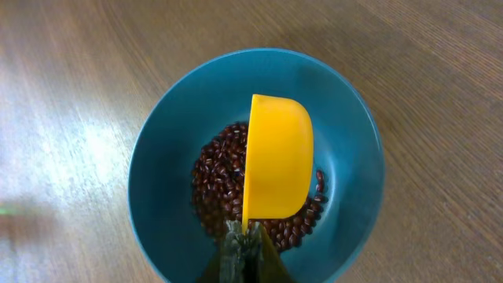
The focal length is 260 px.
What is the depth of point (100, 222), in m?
0.296
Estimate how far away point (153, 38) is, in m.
0.377
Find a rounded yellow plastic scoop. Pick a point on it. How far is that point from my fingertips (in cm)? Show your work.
Where the fingertips would meet: pixel (248, 234), depth ≈ 9.5 cm
Rounded yellow plastic scoop: pixel (280, 128), depth ≈ 10.8 cm
Ahead = object depth - fingertip depth = 10.8 - 9.5 = 1.3 cm
Right of the fingertips ≈ 1.3 cm
Down from the fingertips ≈ -4.0 cm
Total distance = sqrt(ahead^2 + right^2 + down^2) = sqrt(1.3^2 + 1.3^2 + (-4.0)^2) = 4.4 cm
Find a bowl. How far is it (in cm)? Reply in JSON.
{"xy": [207, 101], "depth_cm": 22.0}
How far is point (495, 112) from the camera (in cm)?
21.9
